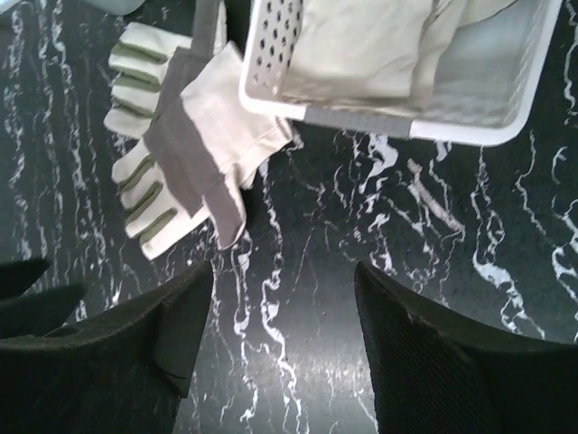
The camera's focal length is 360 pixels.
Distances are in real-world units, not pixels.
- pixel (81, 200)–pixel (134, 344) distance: 53 centimetres
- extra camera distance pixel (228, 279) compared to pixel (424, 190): 10 centimetres
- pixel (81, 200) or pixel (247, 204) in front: pixel (247, 204)
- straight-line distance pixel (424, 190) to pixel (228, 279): 23 centimetres
